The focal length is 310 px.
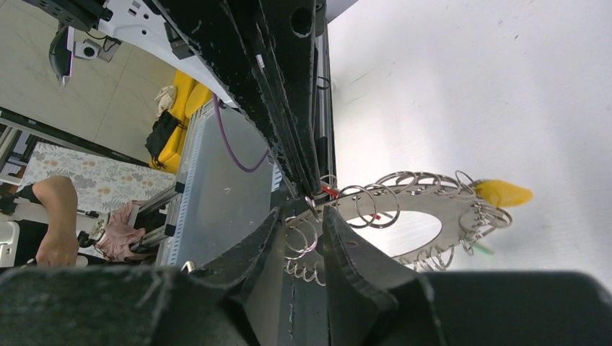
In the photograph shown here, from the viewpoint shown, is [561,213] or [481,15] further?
[481,15]

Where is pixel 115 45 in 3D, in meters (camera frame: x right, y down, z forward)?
(-0.477, -0.325, 0.771)

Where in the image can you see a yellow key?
(503,192)

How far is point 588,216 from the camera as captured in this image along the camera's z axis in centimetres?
26.0

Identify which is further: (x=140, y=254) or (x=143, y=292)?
(x=140, y=254)

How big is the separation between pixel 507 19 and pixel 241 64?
0.412 metres

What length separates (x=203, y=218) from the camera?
2.374 feet

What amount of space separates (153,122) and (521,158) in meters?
2.836

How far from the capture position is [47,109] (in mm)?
2193

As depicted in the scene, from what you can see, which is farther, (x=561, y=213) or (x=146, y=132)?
(x=146, y=132)

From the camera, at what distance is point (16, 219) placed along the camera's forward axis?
0.818 m

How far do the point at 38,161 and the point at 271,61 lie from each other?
8.631ft

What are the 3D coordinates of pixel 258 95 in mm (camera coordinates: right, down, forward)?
(-18, -30, 118)

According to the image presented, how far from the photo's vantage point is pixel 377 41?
1.752ft

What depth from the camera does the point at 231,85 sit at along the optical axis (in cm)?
11.4

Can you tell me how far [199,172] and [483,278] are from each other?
2.822 feet

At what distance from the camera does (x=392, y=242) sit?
0.371 metres

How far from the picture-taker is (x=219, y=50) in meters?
0.106
